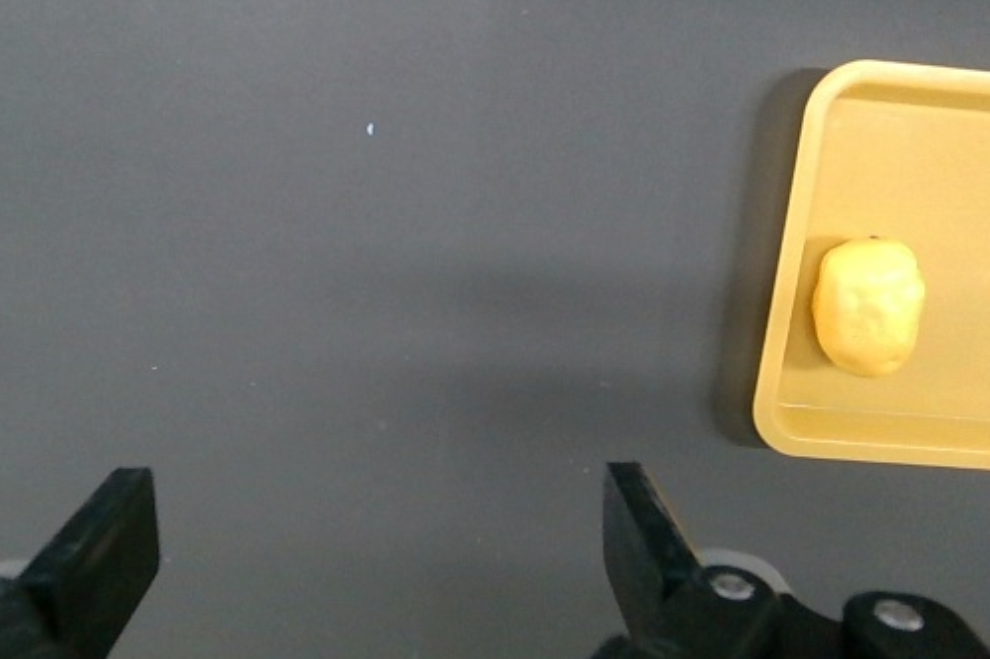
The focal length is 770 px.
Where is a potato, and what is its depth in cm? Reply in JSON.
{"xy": [867, 308], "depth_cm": 47.4}
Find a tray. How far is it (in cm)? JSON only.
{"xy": [961, 149], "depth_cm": 50.6}
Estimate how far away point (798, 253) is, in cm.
48.7
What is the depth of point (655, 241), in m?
0.514
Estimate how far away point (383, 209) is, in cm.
50.5
